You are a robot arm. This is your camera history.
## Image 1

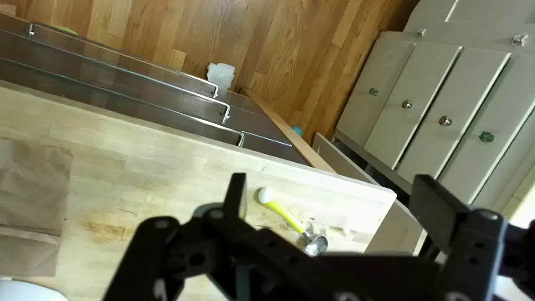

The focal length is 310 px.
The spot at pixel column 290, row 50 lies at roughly four feet from the camera.
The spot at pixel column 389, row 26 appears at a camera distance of five feet.
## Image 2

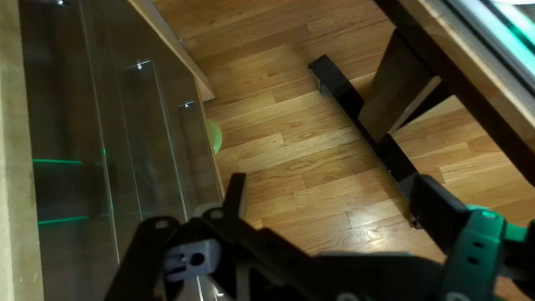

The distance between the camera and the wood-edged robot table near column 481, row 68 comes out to one foot.
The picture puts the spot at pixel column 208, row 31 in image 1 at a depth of four feet.
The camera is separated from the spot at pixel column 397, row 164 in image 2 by three feet.
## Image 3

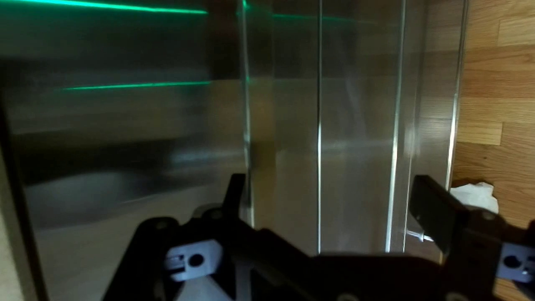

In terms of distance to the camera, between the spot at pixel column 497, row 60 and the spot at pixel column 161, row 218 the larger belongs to the spot at pixel column 497, row 60.
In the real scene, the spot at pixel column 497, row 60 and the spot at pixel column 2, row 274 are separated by three feet, point to point.
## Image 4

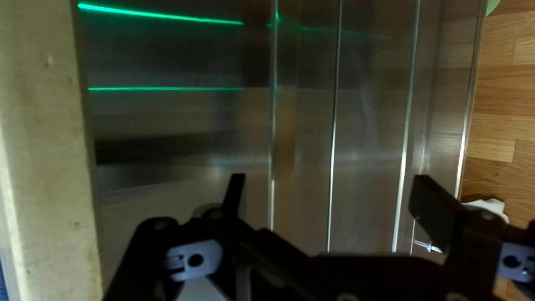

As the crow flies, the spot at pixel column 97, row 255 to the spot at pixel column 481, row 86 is three feet.
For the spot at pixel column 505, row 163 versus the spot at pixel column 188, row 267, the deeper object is the spot at pixel column 505, row 163.
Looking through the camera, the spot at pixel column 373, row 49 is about one foot away.
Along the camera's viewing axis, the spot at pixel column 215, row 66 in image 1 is four feet out.
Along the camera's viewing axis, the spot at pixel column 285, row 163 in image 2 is four feet out.
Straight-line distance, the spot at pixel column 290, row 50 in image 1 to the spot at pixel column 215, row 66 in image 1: one foot.
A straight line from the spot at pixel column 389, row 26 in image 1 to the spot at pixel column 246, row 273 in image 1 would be five feet long.
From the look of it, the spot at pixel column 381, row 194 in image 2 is four feet from the camera.
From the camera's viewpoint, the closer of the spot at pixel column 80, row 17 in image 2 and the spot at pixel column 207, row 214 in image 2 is the spot at pixel column 207, row 214 in image 2.
